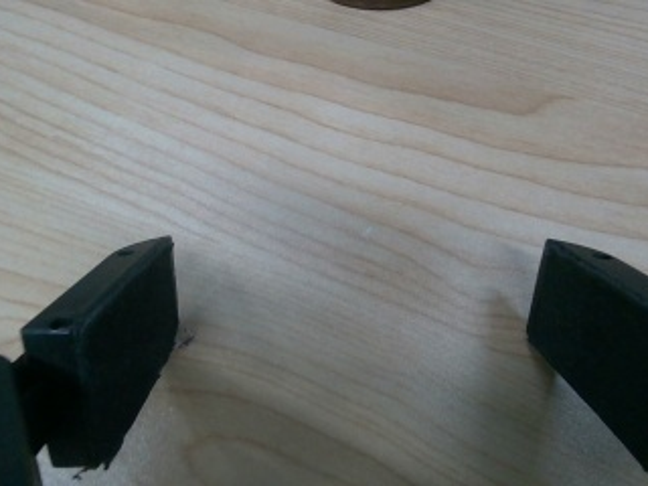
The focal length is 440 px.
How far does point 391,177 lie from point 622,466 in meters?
0.08

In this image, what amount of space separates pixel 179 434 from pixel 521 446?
0.07 metres

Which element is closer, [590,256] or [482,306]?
[590,256]

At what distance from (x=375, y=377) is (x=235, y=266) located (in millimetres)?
42

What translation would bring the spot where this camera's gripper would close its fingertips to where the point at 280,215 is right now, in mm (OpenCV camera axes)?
(-16, -14, 3)

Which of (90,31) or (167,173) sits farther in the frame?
(90,31)

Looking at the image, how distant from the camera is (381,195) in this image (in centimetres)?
11.8

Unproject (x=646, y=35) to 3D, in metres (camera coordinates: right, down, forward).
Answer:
(0.107, -0.069, 0.149)

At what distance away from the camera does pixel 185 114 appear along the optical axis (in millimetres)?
131

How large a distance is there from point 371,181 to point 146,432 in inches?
3.20

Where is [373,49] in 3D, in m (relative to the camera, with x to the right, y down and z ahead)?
(0.016, -0.063, 0.145)

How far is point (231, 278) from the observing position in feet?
0.35

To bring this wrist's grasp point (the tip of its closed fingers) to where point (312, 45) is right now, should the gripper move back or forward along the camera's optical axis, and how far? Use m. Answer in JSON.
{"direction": "forward", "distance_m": 0.033}

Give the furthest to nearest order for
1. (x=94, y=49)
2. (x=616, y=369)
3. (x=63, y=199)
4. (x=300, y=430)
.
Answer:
(x=94, y=49)
(x=63, y=199)
(x=300, y=430)
(x=616, y=369)

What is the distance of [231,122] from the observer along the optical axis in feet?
0.42

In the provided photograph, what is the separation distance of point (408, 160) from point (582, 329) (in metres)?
0.06

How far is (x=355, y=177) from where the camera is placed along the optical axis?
121 millimetres

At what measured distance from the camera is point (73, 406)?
0.195ft

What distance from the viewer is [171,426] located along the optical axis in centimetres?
9.1

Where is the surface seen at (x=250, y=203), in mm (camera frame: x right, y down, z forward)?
(-20, -11, 117)

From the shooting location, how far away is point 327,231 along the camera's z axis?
0.11 m

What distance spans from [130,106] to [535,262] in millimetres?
123

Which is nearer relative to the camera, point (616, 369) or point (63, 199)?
point (616, 369)

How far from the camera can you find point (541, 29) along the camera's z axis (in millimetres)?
150

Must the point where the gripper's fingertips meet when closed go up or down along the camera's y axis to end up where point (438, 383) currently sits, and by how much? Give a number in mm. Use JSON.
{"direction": "down", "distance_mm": 24}

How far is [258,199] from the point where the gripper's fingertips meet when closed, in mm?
29

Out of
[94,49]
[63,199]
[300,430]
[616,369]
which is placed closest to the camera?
[616,369]
